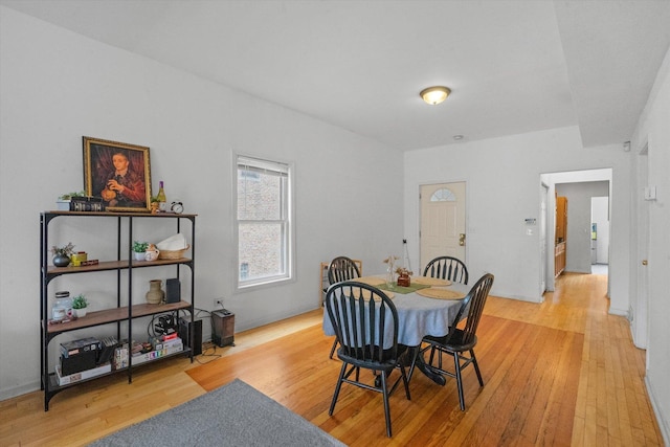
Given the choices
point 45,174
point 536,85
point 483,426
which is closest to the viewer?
point 483,426

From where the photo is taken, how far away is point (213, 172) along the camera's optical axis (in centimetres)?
344

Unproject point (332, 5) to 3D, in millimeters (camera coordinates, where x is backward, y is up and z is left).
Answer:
(-2182, 1500, 18)

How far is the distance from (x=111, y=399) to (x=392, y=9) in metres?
3.45

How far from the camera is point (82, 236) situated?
8.54ft

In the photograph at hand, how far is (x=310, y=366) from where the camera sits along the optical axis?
2844 mm

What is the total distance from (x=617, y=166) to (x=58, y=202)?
6324mm

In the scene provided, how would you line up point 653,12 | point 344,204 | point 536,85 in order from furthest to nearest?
point 344,204 > point 536,85 > point 653,12

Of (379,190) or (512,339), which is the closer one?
(512,339)

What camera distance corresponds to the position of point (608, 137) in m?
4.06

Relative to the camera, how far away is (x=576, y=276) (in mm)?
7363

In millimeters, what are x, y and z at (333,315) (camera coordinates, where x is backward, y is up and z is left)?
(-2098, -610, 10)

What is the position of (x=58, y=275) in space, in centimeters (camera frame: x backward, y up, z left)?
(-234, -39, 204)

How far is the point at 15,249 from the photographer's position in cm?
232

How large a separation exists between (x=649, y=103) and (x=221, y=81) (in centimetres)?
397

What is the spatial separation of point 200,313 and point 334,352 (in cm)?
148

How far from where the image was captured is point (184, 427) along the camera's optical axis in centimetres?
200

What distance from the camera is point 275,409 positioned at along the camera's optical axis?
86.4 inches

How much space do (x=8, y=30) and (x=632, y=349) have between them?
6.07 m

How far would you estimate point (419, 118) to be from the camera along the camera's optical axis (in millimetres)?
4543

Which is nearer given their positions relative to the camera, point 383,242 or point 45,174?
point 45,174

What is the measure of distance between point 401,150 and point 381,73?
10.9 ft

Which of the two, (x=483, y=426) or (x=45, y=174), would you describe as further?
(x=45, y=174)
